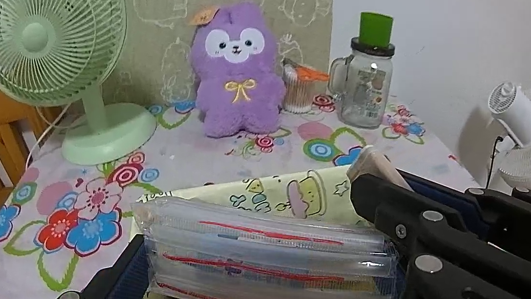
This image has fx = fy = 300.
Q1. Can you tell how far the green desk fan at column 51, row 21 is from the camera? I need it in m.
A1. approx. 0.236 m

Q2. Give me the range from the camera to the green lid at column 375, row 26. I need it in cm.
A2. approx. 38.7 cm

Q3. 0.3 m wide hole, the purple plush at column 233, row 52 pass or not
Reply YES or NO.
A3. YES

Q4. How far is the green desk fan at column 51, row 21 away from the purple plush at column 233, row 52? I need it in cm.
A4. approx. 26.3 cm

